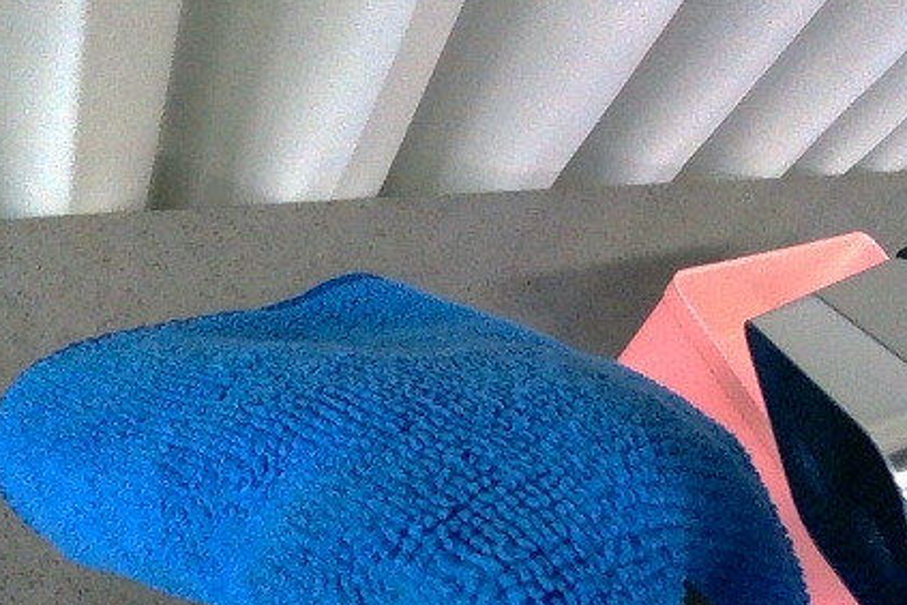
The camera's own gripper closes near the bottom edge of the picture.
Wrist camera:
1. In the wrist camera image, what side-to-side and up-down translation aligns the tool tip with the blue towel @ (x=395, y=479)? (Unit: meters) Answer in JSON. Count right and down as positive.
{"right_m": -0.021, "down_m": -0.020}
